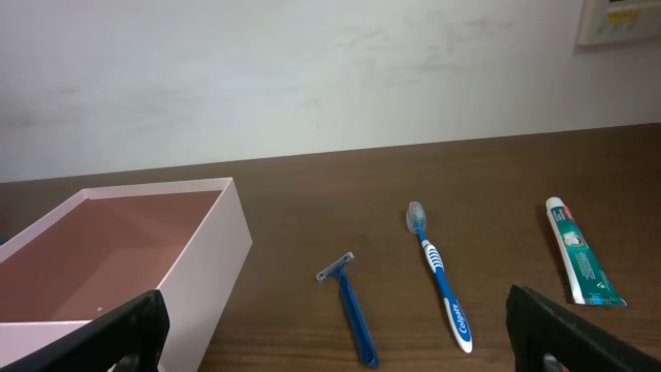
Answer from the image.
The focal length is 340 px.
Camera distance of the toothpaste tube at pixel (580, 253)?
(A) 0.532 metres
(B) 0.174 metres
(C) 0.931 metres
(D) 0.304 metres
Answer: D
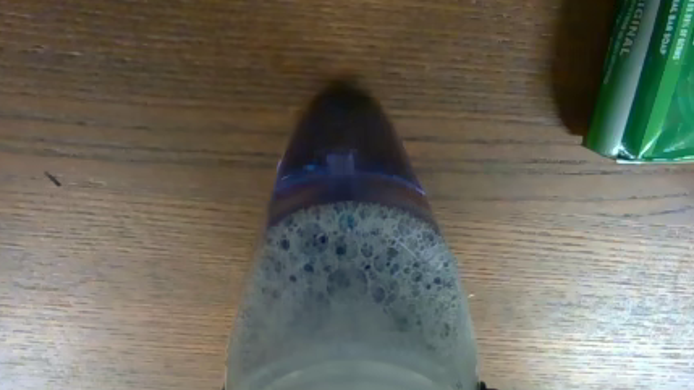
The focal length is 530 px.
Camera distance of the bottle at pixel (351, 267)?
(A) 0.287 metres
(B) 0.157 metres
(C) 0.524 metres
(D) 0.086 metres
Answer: D
